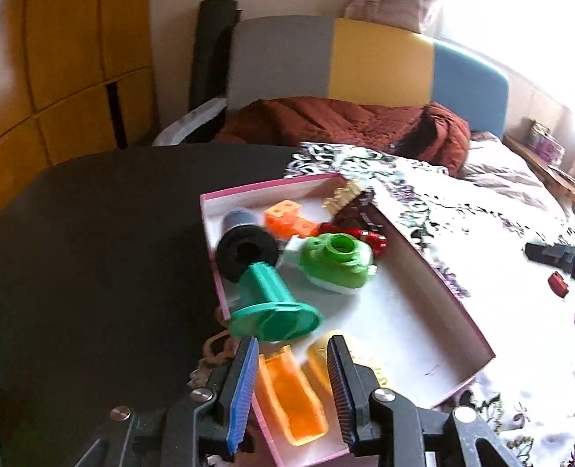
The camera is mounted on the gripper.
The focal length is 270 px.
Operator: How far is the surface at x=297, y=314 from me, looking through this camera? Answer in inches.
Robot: 7.4 in
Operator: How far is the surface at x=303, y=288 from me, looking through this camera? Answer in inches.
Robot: 9.7 in
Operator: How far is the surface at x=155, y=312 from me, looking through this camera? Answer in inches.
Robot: 8.8 in
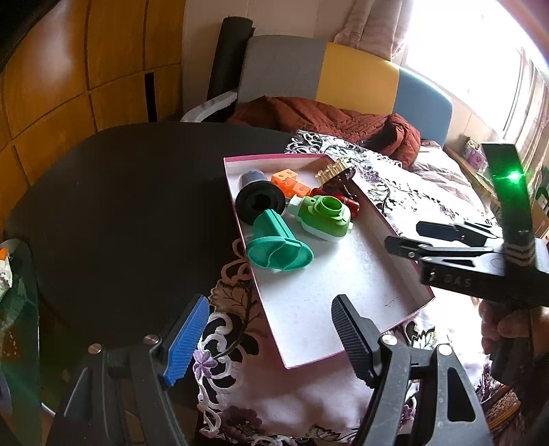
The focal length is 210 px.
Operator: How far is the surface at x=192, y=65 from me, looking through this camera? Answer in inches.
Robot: 37.4 in
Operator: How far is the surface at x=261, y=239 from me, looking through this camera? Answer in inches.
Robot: 7.1 in
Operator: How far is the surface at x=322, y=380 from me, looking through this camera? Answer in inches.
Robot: 5.9 in
